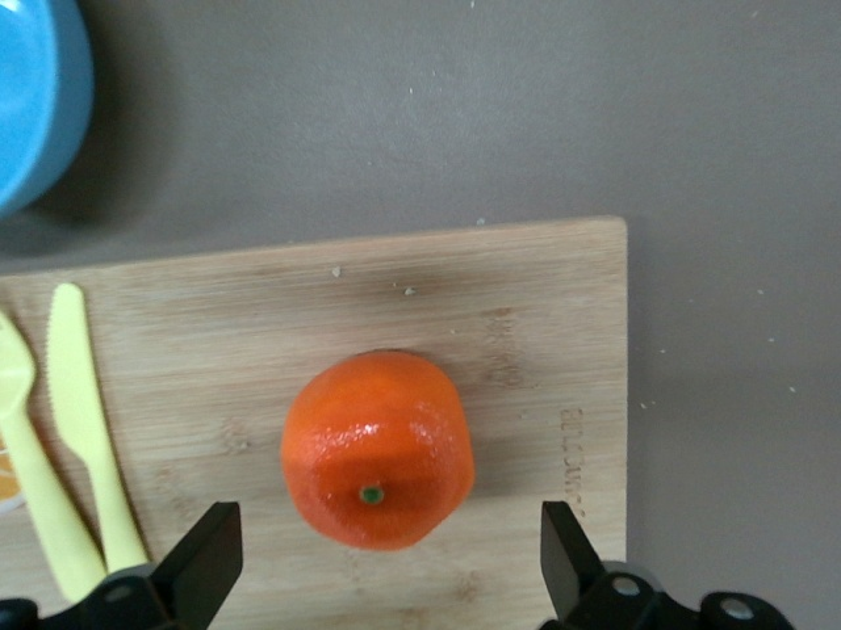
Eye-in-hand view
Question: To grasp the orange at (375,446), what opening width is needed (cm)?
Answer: about 6.7 centimeters

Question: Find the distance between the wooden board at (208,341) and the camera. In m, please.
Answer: about 0.217 meters

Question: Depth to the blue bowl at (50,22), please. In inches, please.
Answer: about 5.9 inches

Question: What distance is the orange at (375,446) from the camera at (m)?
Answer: about 0.171 meters

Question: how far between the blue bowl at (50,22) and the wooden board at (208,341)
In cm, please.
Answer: about 12.0 centimeters

